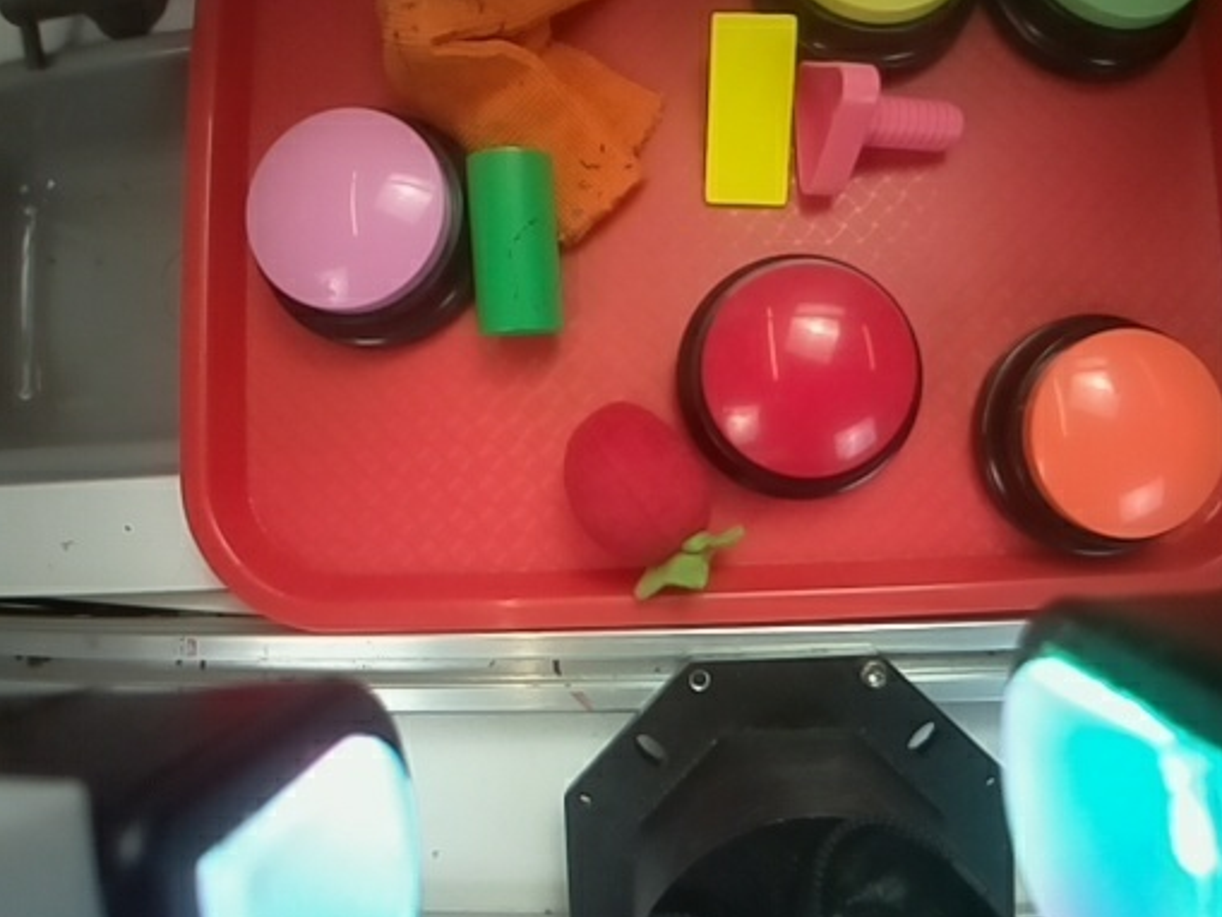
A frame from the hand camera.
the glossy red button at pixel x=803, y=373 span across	0.082 meters.
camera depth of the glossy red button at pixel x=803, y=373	0.258 meters.
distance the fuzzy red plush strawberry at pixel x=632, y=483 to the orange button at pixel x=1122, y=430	0.164 meters.
